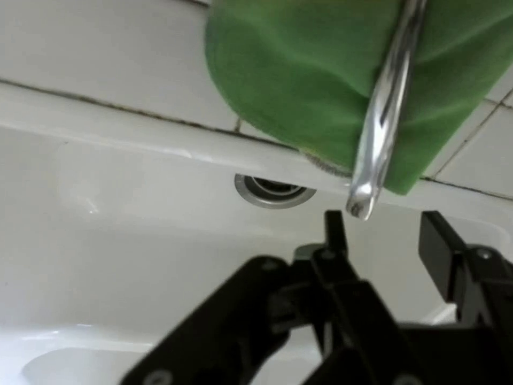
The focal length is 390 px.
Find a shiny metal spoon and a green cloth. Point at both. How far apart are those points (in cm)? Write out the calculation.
Shiny metal spoon: pixel (379, 139), depth ~ 17.0 cm
Green cloth: pixel (291, 70), depth ~ 15.3 cm
Gap in the image plane ~ 4.5 cm
Depth gap = 17.0 - 15.3 = 1.7 cm
Total distance = sqrt(gap in the image plane**2 + depth gap**2) = sqrt(4.5**2 + 1.7**2) = 4.8 cm
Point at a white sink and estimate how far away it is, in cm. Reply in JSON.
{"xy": [131, 224], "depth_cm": 53.5}
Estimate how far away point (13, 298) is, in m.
0.418
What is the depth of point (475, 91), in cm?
15.1
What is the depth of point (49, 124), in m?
0.178
